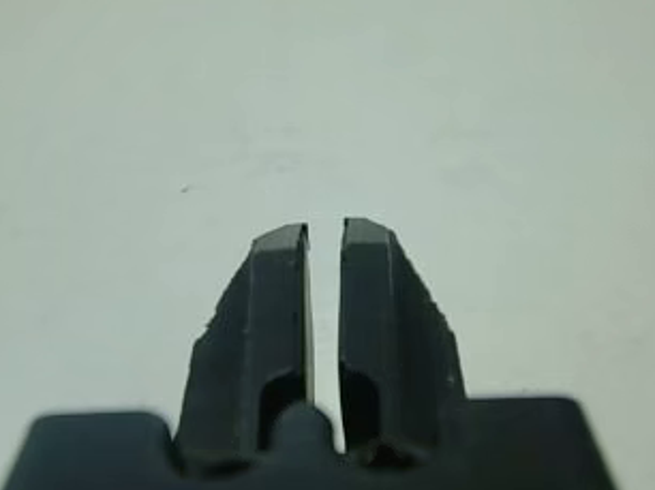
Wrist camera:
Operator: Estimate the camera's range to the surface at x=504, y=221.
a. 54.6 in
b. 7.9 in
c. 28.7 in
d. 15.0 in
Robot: b.
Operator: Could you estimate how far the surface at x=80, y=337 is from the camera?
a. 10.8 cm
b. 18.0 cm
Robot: b.
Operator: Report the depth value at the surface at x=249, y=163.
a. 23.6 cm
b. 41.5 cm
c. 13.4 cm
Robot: a.
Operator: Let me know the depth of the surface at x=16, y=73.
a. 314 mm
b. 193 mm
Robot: a.
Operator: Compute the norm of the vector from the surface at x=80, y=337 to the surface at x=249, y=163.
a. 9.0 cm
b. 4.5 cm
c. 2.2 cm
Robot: a.
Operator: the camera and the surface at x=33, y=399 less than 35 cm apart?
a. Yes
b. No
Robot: a.
